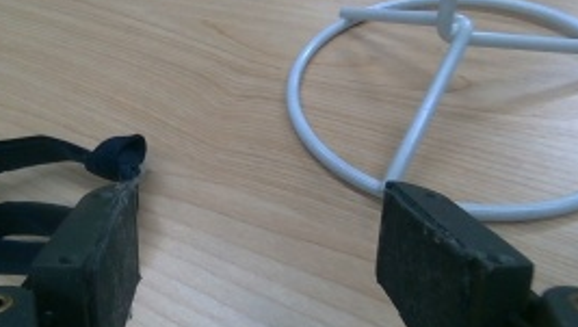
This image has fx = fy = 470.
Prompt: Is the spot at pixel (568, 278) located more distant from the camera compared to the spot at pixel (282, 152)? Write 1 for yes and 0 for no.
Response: 0

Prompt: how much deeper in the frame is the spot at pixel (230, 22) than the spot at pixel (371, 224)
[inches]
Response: ~3.7in

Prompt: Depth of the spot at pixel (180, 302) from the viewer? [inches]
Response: ~5.7in

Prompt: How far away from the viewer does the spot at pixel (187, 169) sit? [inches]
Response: ~7.2in

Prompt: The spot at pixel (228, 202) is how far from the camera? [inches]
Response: ~6.8in

